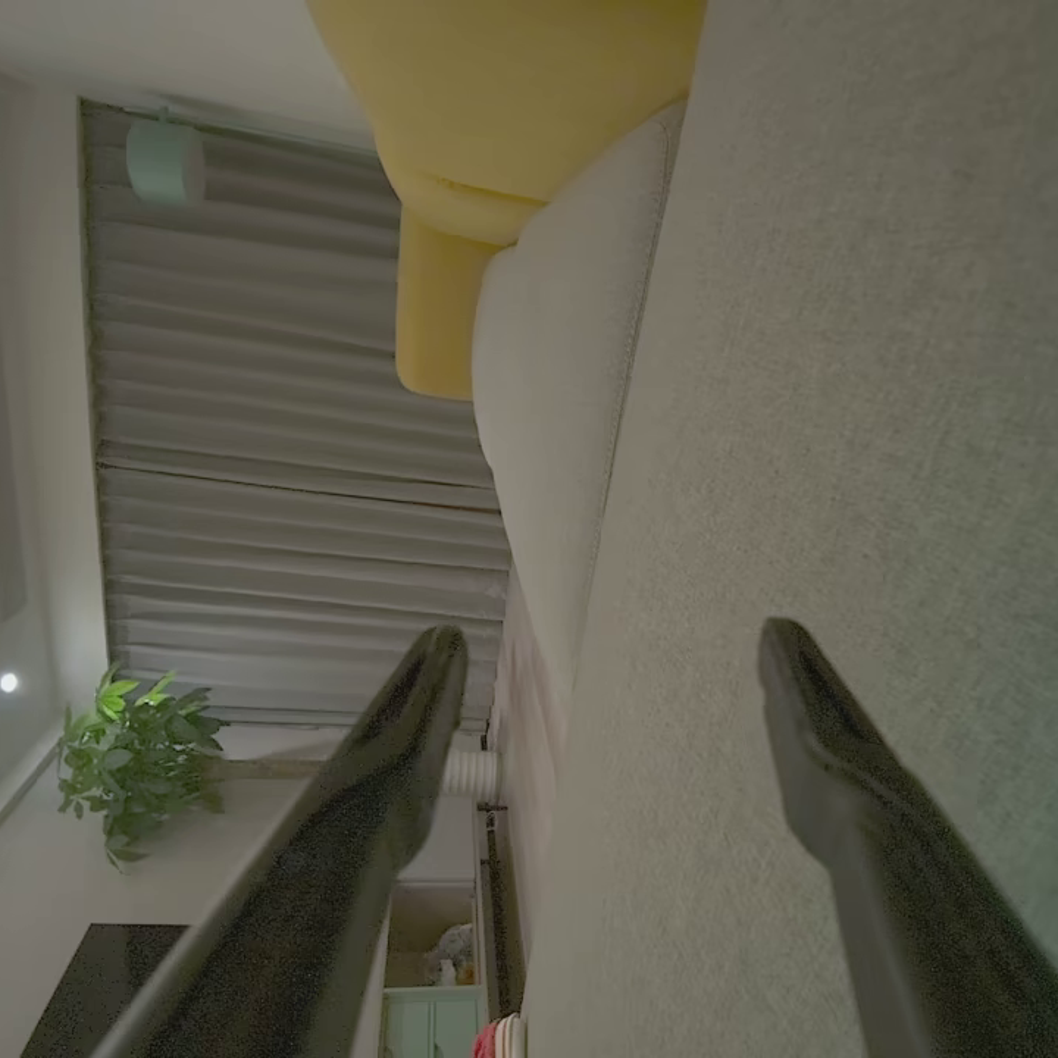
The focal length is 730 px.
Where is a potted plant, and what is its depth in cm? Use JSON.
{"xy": [140, 747], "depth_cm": 315.5}
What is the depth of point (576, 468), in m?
0.65
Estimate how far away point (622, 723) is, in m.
0.32
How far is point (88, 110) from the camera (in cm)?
301.2
